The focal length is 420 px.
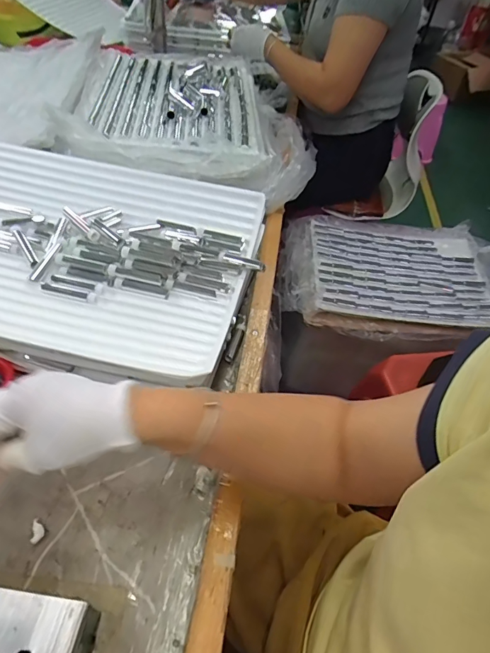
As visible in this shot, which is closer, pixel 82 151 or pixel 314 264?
pixel 82 151

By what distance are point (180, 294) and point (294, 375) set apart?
0.664 metres

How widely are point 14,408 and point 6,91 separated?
0.905 meters

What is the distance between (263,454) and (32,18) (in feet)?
4.791

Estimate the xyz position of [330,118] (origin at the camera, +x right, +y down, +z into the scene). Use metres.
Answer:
(0.221, -0.539, 1.083)

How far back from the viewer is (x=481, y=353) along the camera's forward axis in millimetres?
257

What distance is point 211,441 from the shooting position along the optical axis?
33.6cm

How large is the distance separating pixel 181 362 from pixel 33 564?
223 millimetres

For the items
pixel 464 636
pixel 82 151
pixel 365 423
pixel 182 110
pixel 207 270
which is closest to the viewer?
pixel 464 636

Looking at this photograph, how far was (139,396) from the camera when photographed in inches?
12.82

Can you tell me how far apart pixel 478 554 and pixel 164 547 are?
0.290 metres

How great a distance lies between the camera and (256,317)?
58.3 cm

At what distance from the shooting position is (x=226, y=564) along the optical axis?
14.68 inches

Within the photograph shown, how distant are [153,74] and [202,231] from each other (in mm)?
590

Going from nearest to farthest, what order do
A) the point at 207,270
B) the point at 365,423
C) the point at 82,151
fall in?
the point at 365,423
the point at 207,270
the point at 82,151

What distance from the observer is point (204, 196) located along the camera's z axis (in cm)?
59.5

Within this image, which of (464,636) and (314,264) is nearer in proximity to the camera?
(464,636)

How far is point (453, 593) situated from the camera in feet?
0.691

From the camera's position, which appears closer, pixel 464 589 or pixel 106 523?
pixel 464 589

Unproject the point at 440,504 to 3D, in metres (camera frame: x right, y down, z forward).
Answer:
(0.107, 0.097, 0.228)

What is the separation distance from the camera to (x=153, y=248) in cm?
51.1

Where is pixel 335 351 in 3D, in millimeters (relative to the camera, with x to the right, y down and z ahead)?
(220, 61, 1010)

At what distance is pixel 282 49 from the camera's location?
39.76 inches
